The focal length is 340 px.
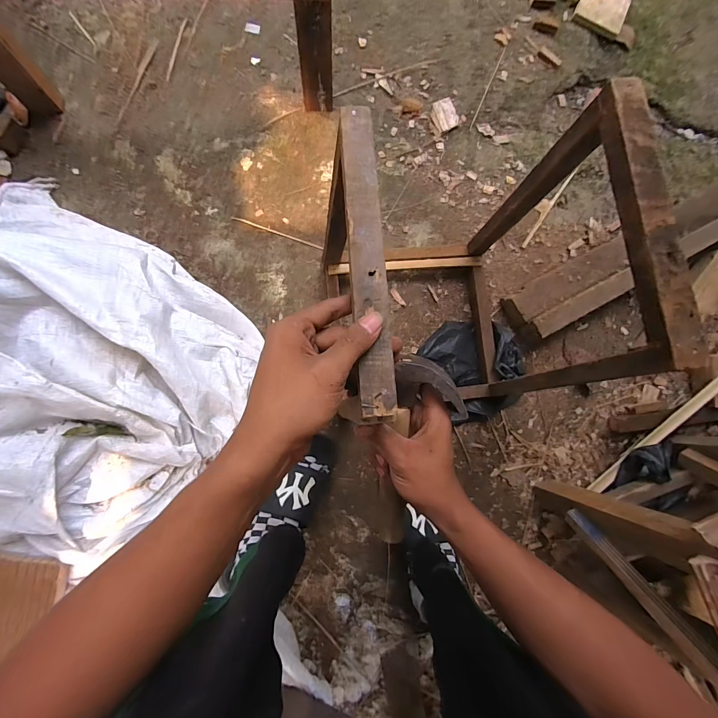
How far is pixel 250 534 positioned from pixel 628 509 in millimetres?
540

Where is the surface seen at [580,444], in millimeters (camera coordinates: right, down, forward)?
(420, 161, 649)

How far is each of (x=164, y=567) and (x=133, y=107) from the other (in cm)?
84.5

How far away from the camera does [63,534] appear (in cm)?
48.7

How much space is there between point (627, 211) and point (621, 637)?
0.348 meters

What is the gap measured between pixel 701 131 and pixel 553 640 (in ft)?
3.513

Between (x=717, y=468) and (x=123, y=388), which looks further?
(x=717, y=468)

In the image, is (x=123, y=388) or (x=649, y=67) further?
(x=649, y=67)

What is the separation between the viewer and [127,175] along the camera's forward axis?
0.640 meters

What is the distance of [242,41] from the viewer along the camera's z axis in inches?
27.63

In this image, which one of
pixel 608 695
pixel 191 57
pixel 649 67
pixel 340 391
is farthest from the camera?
pixel 649 67

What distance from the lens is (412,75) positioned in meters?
0.718

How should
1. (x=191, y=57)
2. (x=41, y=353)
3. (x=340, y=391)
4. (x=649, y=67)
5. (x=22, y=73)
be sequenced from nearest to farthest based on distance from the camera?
(x=340, y=391) < (x=41, y=353) < (x=22, y=73) < (x=191, y=57) < (x=649, y=67)

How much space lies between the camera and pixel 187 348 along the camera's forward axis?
556 mm

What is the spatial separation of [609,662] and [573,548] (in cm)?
41.4

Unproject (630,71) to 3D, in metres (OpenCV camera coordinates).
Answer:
(0.602, -0.639, 0.760)

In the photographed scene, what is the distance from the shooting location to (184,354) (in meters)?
0.549

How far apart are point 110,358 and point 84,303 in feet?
0.285

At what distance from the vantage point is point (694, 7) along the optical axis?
2.570 ft

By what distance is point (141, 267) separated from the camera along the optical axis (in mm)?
540

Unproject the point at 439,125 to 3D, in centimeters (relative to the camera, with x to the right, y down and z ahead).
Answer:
(16.5, -48.3, 70.0)

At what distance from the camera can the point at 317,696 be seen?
1.679 ft

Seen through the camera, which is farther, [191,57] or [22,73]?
[191,57]
